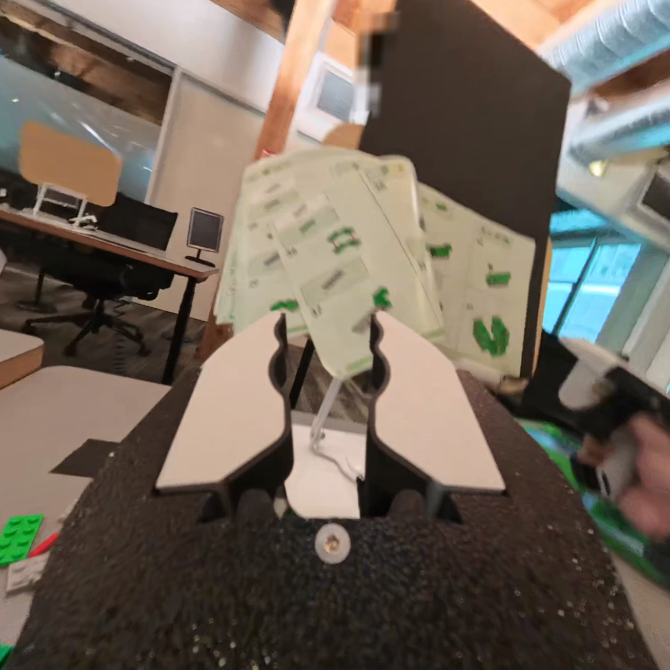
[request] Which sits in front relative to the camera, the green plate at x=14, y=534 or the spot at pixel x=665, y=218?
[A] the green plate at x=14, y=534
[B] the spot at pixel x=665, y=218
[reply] [A] the green plate at x=14, y=534
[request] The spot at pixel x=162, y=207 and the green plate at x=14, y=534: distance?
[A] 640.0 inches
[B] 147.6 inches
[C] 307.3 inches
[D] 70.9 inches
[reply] [B] 147.6 inches
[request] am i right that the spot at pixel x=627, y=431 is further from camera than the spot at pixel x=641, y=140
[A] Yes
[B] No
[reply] [B] No
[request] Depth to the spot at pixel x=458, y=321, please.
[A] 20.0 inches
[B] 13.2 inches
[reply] [B] 13.2 inches
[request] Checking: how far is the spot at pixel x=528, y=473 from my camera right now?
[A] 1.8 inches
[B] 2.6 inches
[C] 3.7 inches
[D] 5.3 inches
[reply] [B] 2.6 inches
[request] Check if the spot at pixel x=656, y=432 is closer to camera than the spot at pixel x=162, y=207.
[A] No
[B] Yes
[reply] [B] Yes
